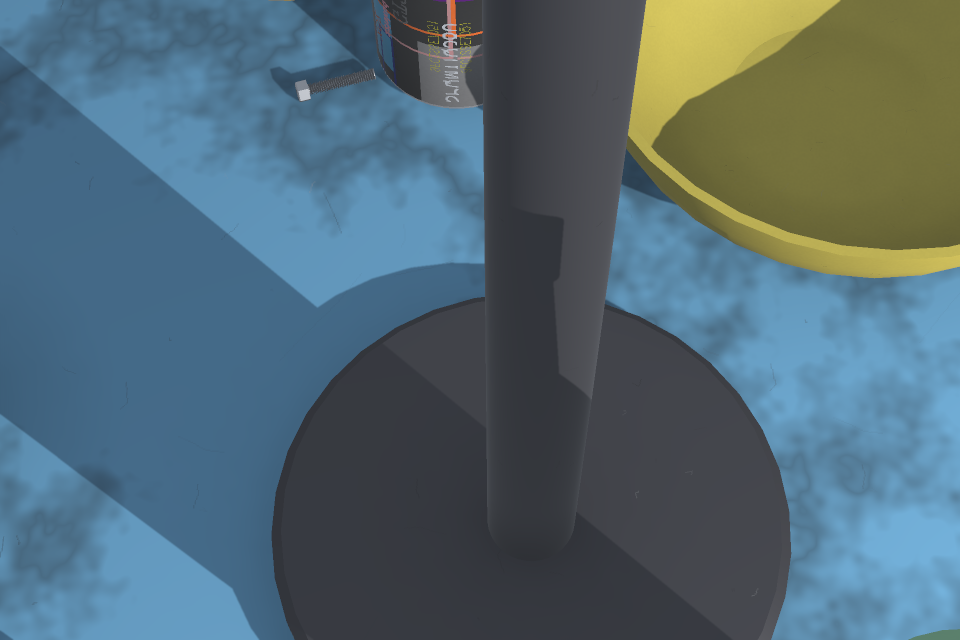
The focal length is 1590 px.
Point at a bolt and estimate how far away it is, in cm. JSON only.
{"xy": [332, 83], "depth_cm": 51.3}
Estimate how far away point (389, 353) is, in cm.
45.9
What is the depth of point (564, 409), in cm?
34.1
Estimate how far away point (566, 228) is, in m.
0.27
